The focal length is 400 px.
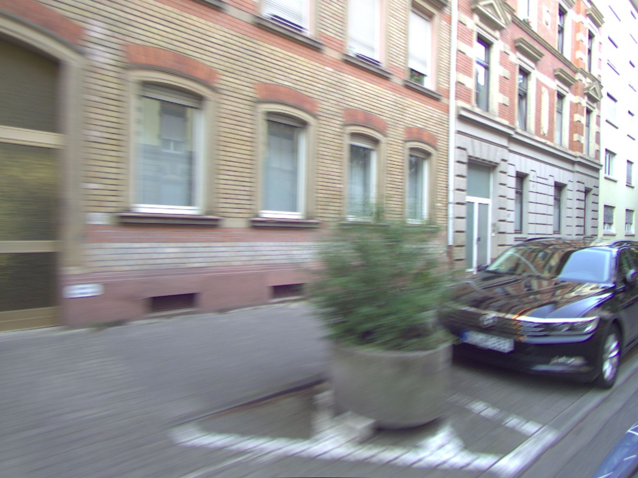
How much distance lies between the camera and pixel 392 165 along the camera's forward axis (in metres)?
9.12

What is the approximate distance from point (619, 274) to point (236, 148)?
18.1 ft

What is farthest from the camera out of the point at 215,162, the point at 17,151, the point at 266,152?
the point at 266,152

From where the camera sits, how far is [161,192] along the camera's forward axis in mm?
6415

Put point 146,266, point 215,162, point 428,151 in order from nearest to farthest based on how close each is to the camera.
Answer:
point 146,266 → point 215,162 → point 428,151

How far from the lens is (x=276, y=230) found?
23.4ft

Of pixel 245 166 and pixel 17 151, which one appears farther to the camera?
pixel 245 166

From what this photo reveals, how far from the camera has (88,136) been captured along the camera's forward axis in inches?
205

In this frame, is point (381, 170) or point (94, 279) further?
point (381, 170)

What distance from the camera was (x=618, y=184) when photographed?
21.3 metres

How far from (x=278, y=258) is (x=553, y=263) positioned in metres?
4.66

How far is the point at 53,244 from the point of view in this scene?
5163 mm

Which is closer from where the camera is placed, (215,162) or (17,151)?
(17,151)

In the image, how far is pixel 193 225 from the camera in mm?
6124

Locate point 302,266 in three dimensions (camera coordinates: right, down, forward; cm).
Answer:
(-14, 23, 335)

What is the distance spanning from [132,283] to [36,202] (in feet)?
4.95

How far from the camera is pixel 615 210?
21.2 m

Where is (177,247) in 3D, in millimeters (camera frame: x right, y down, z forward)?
(-2143, 121, 6005)

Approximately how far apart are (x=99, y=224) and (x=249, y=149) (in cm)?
259

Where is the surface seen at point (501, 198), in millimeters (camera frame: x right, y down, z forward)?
(5686, -1198, 12269)

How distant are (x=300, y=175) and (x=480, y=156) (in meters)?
6.32

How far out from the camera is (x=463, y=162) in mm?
10818

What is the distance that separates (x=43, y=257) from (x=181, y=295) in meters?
1.85
